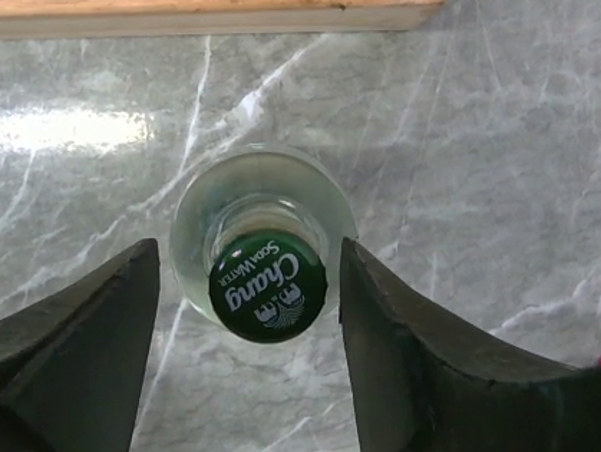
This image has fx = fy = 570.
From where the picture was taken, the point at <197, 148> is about 28.8 cm away.
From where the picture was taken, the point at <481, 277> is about 30.9 cm away.
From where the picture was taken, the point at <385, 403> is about 9.2 cm away.
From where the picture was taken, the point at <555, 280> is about 31.2 cm away.
